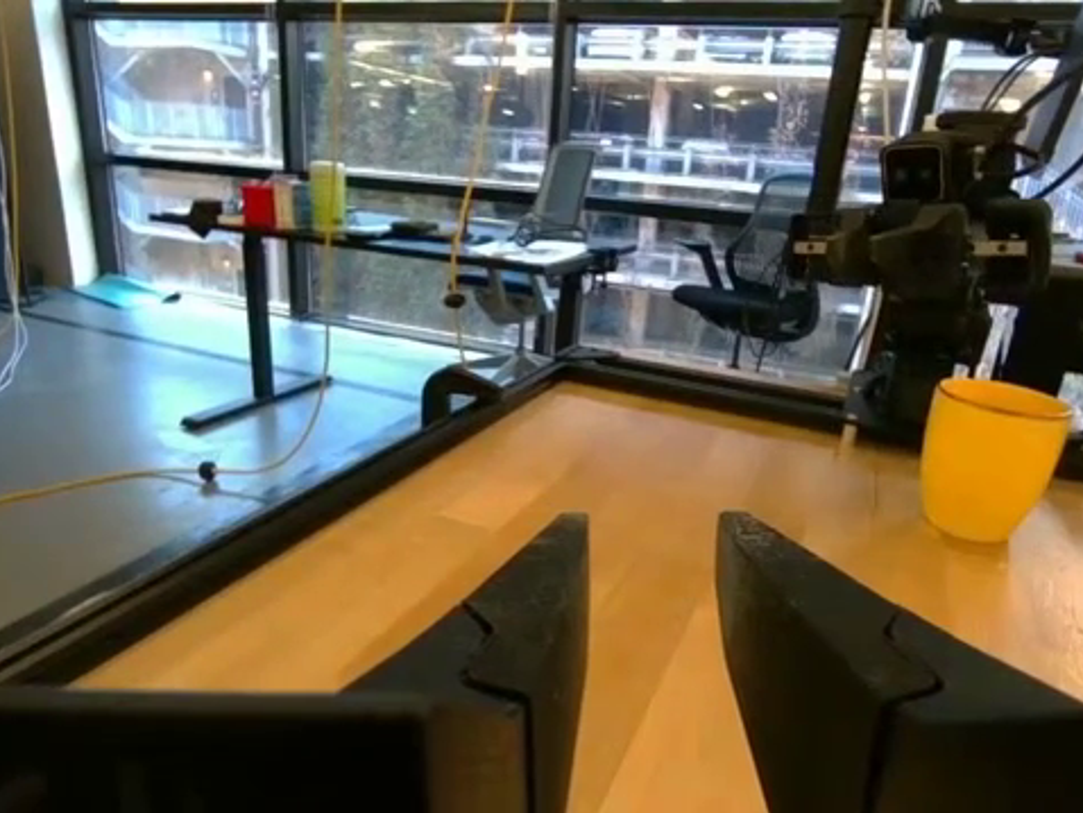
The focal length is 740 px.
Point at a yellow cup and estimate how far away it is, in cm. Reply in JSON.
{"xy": [995, 438], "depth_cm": 49.7}
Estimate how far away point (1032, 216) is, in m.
0.488
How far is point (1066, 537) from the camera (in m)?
0.556
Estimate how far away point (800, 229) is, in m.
0.608
